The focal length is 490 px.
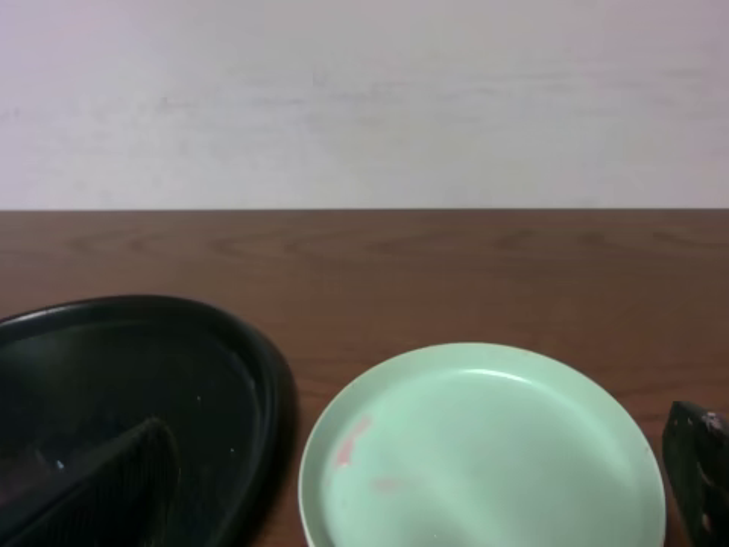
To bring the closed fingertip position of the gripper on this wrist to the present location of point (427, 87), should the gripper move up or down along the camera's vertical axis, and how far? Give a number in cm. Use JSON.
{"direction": "up", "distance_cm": 24.9}

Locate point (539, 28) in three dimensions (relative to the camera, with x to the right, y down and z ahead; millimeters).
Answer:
(187, -261, 507)

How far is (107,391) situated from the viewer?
380 millimetres

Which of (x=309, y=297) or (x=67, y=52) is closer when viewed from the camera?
(x=309, y=297)

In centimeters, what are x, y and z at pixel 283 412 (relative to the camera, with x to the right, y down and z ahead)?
(-5.4, 9.3, 33.7)

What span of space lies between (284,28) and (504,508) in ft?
1.745

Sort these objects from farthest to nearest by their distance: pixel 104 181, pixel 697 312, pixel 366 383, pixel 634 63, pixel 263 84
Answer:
pixel 104 181 → pixel 263 84 → pixel 634 63 → pixel 697 312 → pixel 366 383

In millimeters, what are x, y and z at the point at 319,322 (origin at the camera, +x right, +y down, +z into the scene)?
(-38, 43, 433)

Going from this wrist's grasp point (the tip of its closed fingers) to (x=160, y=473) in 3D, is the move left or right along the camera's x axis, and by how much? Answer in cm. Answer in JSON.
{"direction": "left", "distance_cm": 4.5}

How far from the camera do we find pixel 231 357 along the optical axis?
1.287ft

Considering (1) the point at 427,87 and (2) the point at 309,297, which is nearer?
(2) the point at 309,297

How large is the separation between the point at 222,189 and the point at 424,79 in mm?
307

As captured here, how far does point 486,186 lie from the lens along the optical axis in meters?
0.602

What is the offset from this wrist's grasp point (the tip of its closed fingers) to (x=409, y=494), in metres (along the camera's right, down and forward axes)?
(0.017, 0.087, 0.174)

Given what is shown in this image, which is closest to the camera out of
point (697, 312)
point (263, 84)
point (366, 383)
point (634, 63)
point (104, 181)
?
point (366, 383)

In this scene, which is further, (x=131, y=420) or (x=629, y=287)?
(x=629, y=287)

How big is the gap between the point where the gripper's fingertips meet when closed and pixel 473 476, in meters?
0.202

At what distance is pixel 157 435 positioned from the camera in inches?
3.72

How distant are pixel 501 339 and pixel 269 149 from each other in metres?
0.401

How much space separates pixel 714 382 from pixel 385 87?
442 mm

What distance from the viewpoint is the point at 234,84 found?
60.7 cm

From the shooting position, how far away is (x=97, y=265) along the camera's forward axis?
0.579 meters

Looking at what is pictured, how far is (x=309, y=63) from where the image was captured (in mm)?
576

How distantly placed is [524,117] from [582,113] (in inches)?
2.52

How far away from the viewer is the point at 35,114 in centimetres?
68.5

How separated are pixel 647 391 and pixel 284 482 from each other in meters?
0.244

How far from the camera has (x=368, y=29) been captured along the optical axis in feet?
1.789
